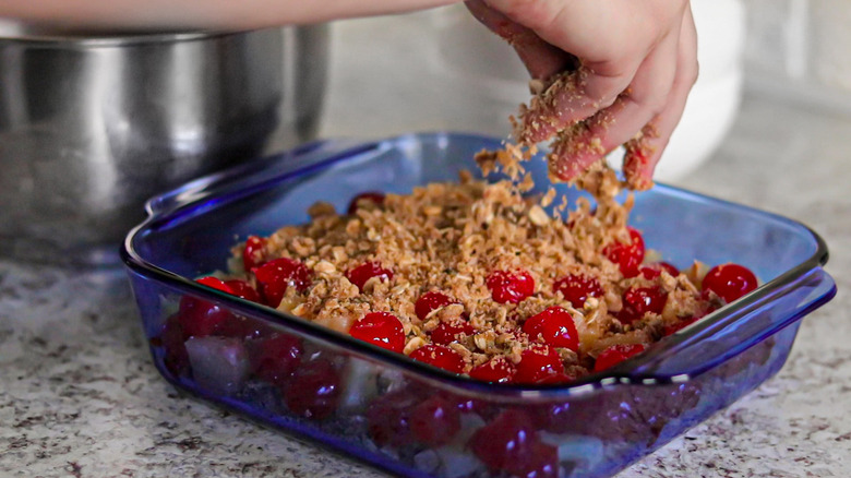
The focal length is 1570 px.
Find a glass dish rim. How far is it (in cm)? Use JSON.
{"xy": [404, 360], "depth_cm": 51.8}
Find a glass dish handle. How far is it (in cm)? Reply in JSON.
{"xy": [256, 174], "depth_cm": 70.1}
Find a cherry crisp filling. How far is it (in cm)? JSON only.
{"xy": [478, 281], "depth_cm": 61.6}
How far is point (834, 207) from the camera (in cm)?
83.4
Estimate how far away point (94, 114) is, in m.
0.659
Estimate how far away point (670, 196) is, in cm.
69.3
